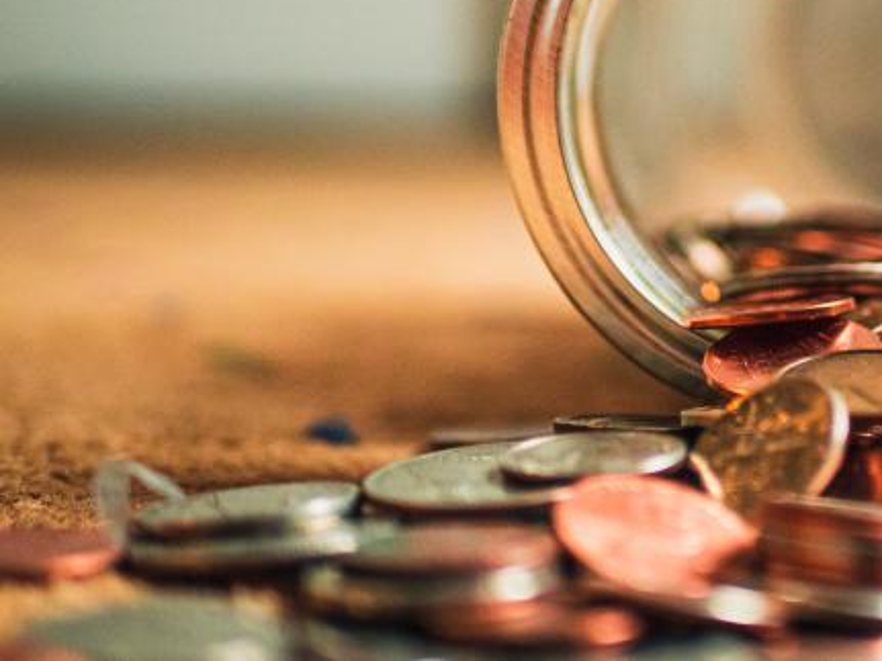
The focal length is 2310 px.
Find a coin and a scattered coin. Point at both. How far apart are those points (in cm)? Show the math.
Coin: at (240, 551), depth ≈ 20.3 cm
Scattered coin: at (248, 510), depth ≈ 21.0 cm
Gap across the image ≈ 0.3 cm
Depth gap = 21.0 - 20.3 = 0.7 cm
Straight-line distance = sqrt(gap across the image^2 + depth gap^2) = sqrt(0.3^2 + 0.7^2) = 0.8 cm
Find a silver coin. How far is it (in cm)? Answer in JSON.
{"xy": [422, 590], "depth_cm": 19.0}
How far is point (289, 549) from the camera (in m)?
0.204
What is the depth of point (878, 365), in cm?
22.6
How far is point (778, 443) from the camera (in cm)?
21.6
